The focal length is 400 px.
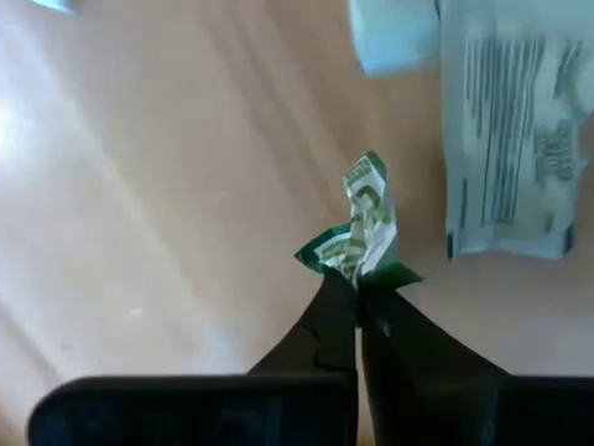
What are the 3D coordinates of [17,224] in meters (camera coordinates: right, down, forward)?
(-0.098, 0.001, 0.146)

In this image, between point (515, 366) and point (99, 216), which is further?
point (99, 216)

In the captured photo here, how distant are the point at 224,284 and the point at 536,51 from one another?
104 millimetres

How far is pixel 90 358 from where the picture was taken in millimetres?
168

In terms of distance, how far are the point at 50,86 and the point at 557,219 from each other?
0.139m

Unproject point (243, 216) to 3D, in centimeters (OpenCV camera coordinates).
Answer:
(-1.5, -0.2, 11.8)

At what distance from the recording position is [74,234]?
141mm

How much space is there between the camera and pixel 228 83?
10.3cm

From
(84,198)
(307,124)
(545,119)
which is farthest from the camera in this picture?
(84,198)

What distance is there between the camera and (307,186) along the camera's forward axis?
0.109 metres

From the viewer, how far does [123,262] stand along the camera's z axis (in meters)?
0.140

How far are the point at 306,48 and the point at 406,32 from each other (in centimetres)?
2.4

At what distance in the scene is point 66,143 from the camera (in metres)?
0.125

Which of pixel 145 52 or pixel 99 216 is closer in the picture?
pixel 145 52

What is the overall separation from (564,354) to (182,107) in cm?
12.6

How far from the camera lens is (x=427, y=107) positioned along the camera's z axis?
91 mm

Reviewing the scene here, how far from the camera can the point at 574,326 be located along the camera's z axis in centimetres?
10.3

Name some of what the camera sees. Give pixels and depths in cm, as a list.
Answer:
- crumpled sachet (360, 229): 9.9 cm
